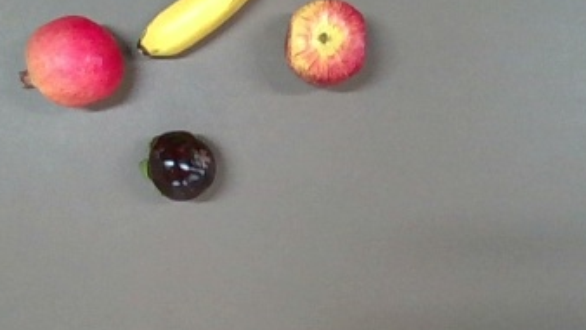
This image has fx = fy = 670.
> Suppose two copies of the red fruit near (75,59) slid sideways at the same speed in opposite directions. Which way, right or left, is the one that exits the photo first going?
left
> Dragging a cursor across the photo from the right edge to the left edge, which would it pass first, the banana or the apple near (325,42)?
the apple
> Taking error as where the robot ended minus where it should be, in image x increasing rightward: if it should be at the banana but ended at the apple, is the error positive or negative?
positive
